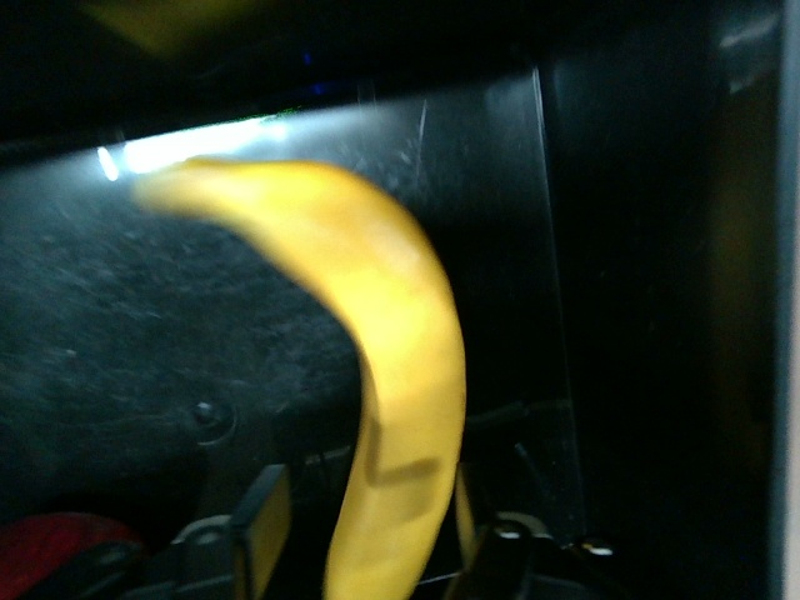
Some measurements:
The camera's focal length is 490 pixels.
Where does the banana at (320,221) sit laterally compared with the fingertips in centimetres? Reply in plain English.
Compared with the fingertips, the banana at (320,221) sits off to the side by 1.3 cm left.
